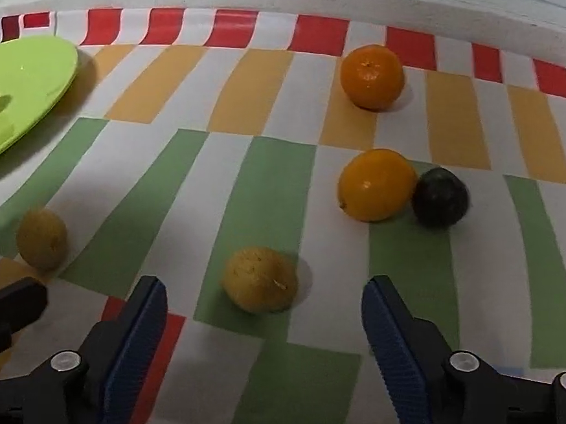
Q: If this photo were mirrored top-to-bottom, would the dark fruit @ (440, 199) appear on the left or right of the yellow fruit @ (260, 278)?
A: right
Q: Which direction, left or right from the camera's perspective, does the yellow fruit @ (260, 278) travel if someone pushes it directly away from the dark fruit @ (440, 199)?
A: left
